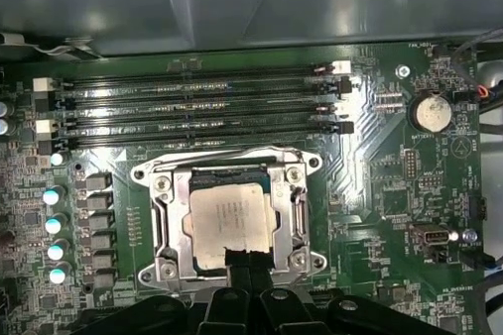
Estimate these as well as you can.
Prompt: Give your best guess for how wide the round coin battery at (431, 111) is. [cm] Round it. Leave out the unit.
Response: 2

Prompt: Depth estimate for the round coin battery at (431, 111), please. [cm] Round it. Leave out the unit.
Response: 21

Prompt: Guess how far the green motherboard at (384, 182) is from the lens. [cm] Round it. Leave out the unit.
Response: 22

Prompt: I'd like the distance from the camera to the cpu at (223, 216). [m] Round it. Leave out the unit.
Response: 0.21

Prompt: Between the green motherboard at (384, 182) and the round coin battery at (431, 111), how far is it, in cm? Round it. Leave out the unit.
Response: 5

